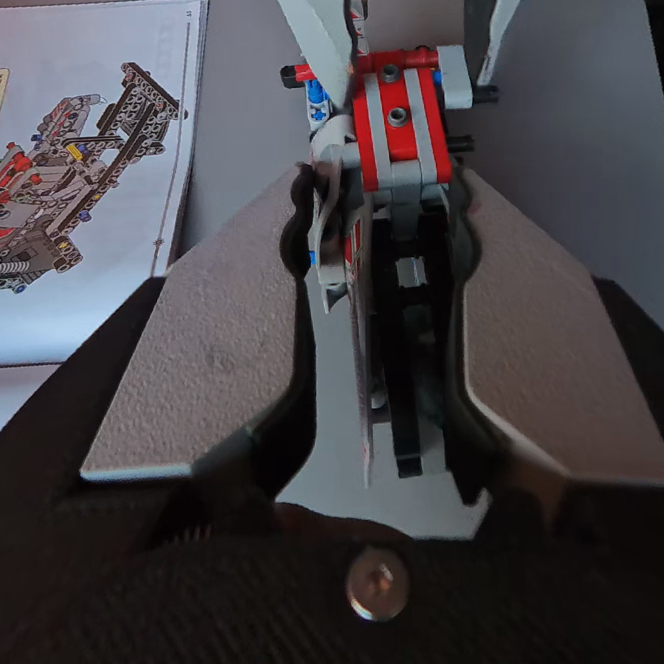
Out of the point at x=652, y=123 and the point at x=187, y=392, closest to the camera is the point at x=187, y=392.
Of the point at x=574, y=310 and the point at x=438, y=315, the more remote from the camera is the point at x=438, y=315.
In the comparison between the point at x=377, y=377 and the point at x=452, y=533, the closer to the camera is the point at x=377, y=377.
The point at x=39, y=474 appears at a camera distance of 0.07 metres.
The point at x=652, y=123 and the point at x=438, y=315 are 0.17 metres apart.
